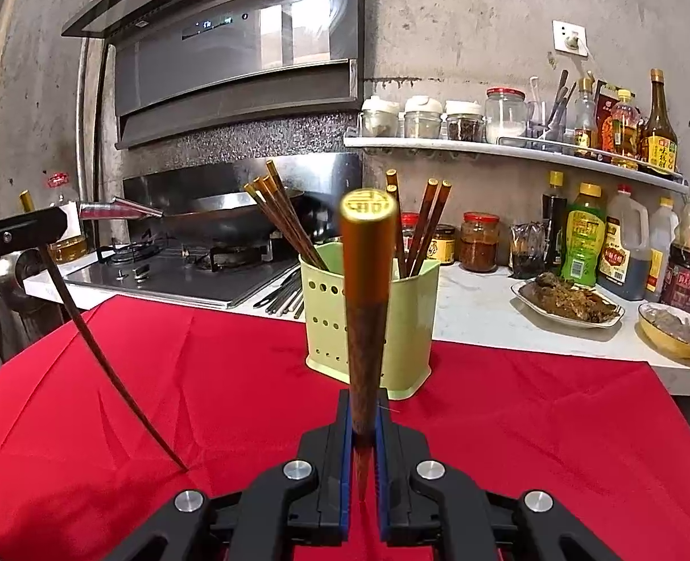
[request] Order the green holder at (x=325, y=312) and point (x=507, y=463) by distance to the camera: which is closest?
A. point (x=507, y=463) B. the green holder at (x=325, y=312)
[reply] A
[request] Order point (x=98, y=140) and point (x=595, y=56) by distance to the camera: which is closest?
A. point (x=595, y=56) B. point (x=98, y=140)
[reply] A
[request] Order point (x=291, y=423) and point (x=550, y=171) by distance to the camera: which is closest?
A. point (x=550, y=171) B. point (x=291, y=423)
[reply] B
[request] Order point (x=260, y=224) and point (x=103, y=544) by distance to the camera: which is closest?
A. point (x=260, y=224) B. point (x=103, y=544)
[reply] B
[request] How far apart are point (x=595, y=56) and point (x=291, y=423) in real space, point to point?
A. 99.8 centimeters B. 248.0 centimeters C. 390.9 centimeters D. 157.3 centimeters
[reply] A
